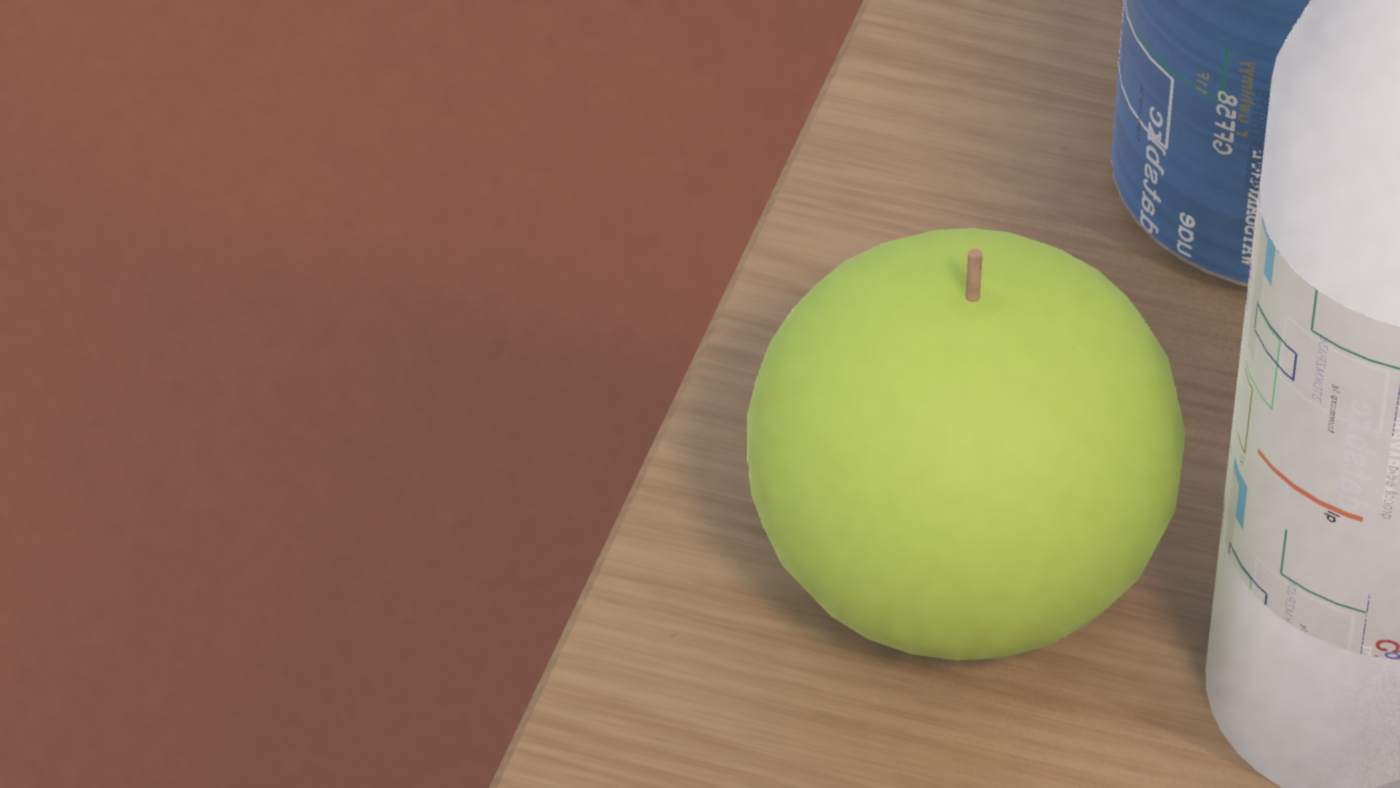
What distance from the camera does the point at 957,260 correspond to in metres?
0.804

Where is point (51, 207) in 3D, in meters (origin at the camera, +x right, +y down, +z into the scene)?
(-0.287, -0.083, 2.074)

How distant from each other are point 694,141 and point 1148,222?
1.208m

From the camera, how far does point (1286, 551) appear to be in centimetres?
77.4

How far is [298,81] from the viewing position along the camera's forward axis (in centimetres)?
213.5

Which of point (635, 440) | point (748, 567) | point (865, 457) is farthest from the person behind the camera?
point (635, 440)

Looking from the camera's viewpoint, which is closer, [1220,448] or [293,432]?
[1220,448]

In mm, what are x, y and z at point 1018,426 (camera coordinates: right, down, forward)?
(53, 5, 784)

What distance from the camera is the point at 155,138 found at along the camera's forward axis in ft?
6.912

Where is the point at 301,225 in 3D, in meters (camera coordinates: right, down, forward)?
(-0.176, -0.074, 2.066)

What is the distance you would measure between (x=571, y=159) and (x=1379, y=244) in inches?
54.75

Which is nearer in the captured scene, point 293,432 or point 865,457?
point 865,457

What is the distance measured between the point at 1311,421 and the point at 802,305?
0.340 feet

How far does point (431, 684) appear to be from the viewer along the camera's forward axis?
1.872 metres

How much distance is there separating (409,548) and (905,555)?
1.147 m

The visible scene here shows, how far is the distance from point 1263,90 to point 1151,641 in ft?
0.347

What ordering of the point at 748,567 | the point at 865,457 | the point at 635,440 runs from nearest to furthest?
1. the point at 865,457
2. the point at 748,567
3. the point at 635,440

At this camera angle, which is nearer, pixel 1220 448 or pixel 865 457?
pixel 865 457

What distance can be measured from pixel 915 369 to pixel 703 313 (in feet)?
4.062

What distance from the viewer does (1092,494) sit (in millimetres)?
790

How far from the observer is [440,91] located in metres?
2.130

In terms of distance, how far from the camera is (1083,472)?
788 mm

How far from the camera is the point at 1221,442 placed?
87.1 centimetres
